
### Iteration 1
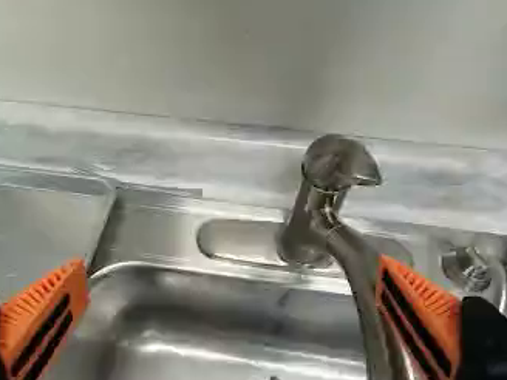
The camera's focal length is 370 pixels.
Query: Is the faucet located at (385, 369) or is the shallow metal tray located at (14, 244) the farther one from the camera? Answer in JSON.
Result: {"answer": "shallow metal tray"}

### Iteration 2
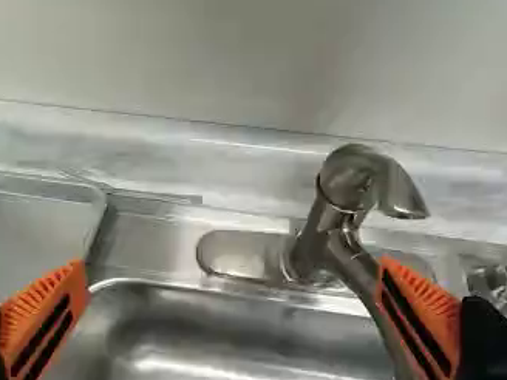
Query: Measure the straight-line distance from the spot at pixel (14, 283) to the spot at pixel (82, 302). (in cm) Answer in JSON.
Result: {"answer_cm": 28.4}
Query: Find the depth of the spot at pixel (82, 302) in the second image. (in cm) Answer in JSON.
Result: {"answer_cm": 17.6}
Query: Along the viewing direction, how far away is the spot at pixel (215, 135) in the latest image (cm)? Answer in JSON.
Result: {"answer_cm": 39.7}
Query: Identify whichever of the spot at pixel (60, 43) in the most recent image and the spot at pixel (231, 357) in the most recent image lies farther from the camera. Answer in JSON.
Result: {"answer": "spot at pixel (231, 357) in the most recent image"}
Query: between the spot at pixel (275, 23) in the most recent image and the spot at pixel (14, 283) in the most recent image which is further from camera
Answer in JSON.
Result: {"answer": "spot at pixel (14, 283) in the most recent image"}
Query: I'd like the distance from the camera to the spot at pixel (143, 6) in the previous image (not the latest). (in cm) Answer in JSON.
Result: {"answer_cm": 33.1}
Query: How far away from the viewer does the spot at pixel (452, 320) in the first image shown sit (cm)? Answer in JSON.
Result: {"answer_cm": 13.6}
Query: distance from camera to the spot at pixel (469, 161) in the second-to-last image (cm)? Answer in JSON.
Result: {"answer_cm": 43.6}
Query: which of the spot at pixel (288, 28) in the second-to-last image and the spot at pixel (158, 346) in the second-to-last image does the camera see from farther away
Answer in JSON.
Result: {"answer": "spot at pixel (158, 346) in the second-to-last image"}
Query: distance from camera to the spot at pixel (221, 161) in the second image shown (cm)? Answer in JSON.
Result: {"answer_cm": 41.5}
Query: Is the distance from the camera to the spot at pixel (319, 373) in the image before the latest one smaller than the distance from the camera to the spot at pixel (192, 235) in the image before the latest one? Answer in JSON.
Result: {"answer": false}
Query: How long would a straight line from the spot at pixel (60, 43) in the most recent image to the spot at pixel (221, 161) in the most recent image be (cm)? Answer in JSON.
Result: {"answer_cm": 19.6}
